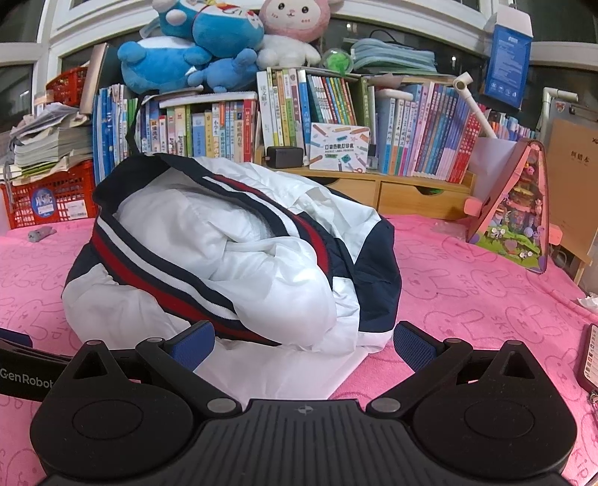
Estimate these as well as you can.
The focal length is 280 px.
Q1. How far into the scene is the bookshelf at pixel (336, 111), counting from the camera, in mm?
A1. Roughly 529mm from the viewpoint.

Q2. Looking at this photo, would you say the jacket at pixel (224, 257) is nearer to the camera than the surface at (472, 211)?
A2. yes

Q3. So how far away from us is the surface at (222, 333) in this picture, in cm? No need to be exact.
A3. It's roughly 22cm from the lens.

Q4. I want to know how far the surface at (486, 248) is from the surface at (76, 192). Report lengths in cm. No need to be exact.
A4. That's roughly 85cm.

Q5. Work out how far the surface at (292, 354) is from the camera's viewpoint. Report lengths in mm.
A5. Roughly 202mm from the viewpoint.

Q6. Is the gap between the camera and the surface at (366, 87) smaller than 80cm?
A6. yes

